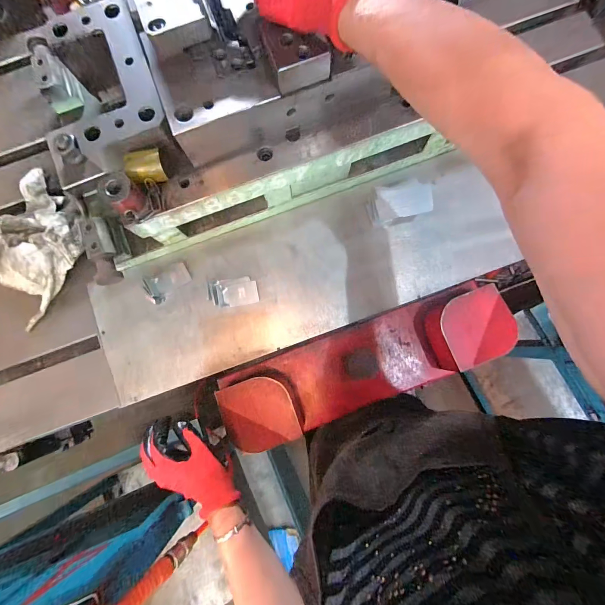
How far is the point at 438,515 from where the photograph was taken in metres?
0.22

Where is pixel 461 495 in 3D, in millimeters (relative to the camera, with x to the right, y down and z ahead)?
(111, 135, 220)

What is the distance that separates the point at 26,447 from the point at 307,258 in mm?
566

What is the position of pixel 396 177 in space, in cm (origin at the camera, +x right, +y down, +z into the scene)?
(16.4, -21.8, 55.1)

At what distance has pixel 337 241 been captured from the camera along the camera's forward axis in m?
0.55

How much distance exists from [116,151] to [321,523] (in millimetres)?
476

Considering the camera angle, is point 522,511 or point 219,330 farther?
point 219,330

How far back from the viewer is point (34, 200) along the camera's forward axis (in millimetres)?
529

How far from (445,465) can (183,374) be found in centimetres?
41.5

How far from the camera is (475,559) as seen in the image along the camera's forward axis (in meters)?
0.18

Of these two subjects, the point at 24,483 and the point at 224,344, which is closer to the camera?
the point at 224,344

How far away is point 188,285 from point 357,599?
0.46 meters

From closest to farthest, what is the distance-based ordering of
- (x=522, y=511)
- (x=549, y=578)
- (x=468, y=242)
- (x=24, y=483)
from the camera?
1. (x=549, y=578)
2. (x=522, y=511)
3. (x=468, y=242)
4. (x=24, y=483)

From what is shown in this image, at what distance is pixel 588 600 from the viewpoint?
0.473ft

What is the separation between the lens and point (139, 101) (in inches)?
15.20

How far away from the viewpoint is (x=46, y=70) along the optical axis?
0.50 m

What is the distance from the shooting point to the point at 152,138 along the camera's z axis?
39.4cm

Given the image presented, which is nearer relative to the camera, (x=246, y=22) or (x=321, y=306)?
(x=246, y=22)

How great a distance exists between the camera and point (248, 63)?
365 mm

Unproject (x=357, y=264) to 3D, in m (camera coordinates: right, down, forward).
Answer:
(0.094, -0.064, 0.538)

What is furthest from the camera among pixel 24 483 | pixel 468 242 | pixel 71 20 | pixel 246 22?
pixel 24 483

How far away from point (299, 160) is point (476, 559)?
0.44 metres

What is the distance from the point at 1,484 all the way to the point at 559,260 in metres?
1.94
